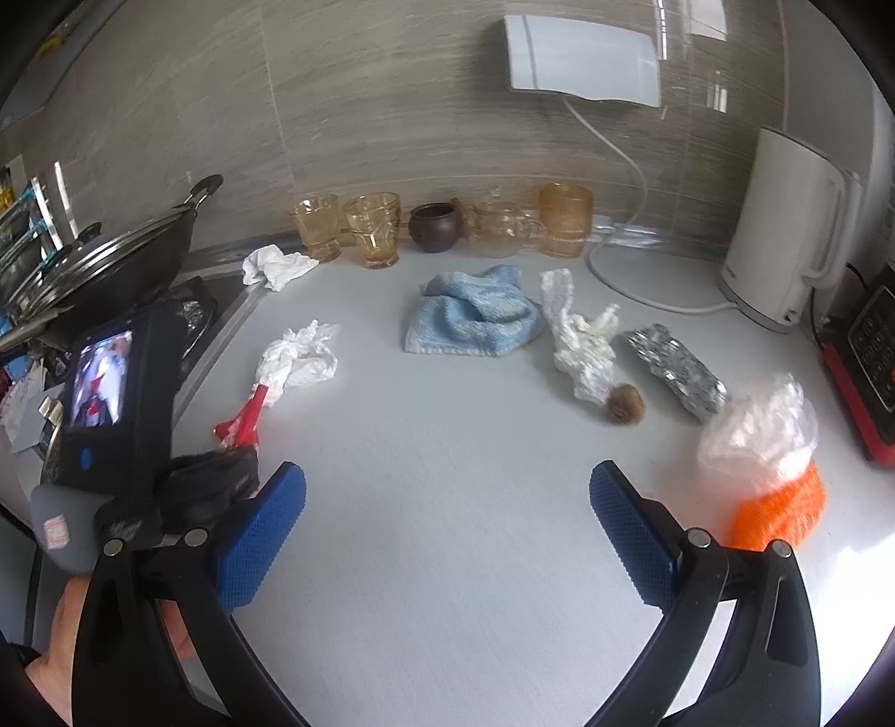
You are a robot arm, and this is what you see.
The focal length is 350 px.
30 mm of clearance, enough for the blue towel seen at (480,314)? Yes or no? no
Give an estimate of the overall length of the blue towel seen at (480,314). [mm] 110
